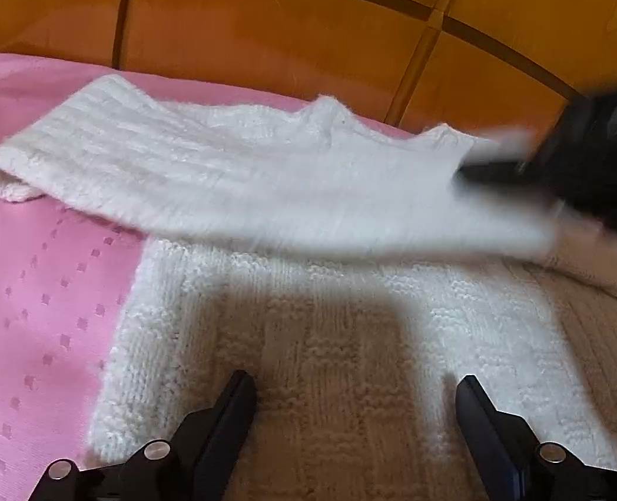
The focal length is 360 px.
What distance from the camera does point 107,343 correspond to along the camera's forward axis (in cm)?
10.0

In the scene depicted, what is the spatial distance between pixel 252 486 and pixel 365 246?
11.8 centimetres

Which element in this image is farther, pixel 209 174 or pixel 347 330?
pixel 209 174

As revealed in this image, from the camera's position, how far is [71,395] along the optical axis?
83mm

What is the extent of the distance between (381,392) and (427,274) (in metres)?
0.077

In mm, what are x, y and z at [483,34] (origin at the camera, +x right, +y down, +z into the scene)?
(212, -289, 370)

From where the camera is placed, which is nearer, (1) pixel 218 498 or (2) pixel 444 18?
(1) pixel 218 498

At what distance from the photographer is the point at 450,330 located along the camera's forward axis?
5.77 inches

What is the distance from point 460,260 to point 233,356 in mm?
139

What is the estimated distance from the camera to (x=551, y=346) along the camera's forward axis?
15.6 centimetres

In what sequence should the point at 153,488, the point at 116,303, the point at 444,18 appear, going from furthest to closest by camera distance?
the point at 444,18
the point at 116,303
the point at 153,488

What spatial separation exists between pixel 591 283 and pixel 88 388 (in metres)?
0.316

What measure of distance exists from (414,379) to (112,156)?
7.37 inches

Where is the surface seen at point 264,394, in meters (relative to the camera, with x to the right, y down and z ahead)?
(-0.014, 0.044, 0.105)

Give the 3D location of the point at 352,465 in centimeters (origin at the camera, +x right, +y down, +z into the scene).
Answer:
(1.2, 6.2, 9.2)

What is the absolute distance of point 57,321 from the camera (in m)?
0.098

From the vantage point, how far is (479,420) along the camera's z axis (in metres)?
0.086

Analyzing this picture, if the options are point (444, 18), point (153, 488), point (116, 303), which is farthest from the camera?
point (444, 18)

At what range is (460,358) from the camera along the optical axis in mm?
135

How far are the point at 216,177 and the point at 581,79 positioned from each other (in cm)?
52.1

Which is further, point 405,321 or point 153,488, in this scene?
point 405,321

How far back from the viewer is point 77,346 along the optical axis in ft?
0.312

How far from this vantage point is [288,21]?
1.266ft
